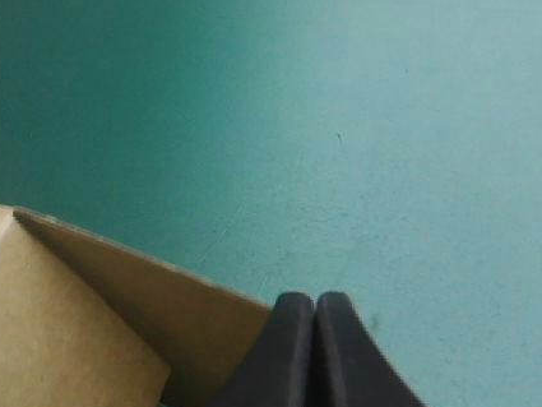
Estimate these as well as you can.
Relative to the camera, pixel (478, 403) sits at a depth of 13.8 inches.
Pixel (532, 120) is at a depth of 18.1 inches.
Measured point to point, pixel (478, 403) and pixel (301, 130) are 8.7 inches apart.
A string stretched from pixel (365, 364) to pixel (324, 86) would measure 16.4 inches.
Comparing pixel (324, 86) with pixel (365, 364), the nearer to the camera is pixel (365, 364).
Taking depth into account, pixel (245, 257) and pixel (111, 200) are 4.1 inches apart.
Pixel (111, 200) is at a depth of 17.3 inches.
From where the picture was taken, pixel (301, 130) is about 18.3 inches away.
